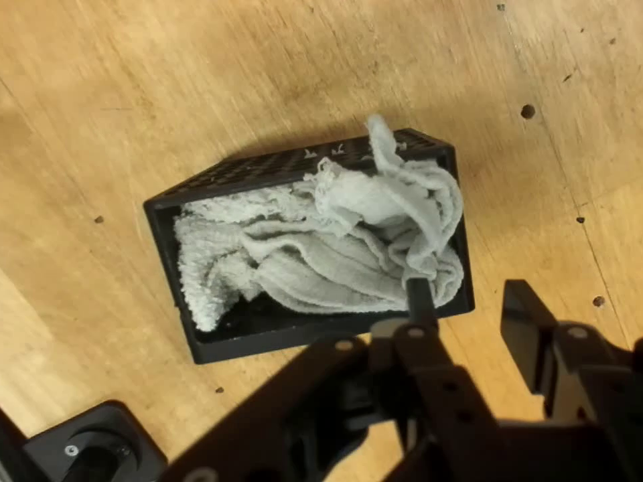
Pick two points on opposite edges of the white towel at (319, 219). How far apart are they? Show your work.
True span ≈ 12.5 cm
Edge pixels: (176, 235), (461, 205)
Apparent span = √((461 - 176)² + (235 - 205)²) = 287 px
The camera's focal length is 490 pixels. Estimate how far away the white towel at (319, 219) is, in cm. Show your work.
Depth = focal length × true span / apparent span = 490 × 12.5 / 287 = 21.3 cm
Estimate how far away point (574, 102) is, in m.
0.341
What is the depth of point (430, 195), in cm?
19.4
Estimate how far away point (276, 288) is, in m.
0.238
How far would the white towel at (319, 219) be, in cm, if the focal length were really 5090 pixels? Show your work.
Depth = focal length × true span / apparent span = 5090 × 12.5 / 287 = 221.7 cm
